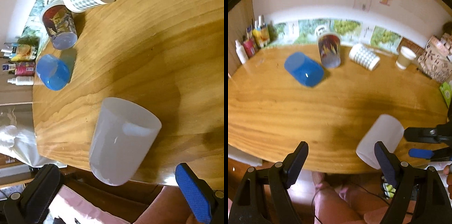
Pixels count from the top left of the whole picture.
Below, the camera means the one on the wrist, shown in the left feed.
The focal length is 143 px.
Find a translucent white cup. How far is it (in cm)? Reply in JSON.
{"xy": [123, 138], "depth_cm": 12.7}
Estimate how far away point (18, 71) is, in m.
0.503
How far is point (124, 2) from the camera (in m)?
0.166
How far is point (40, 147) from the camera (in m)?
0.551
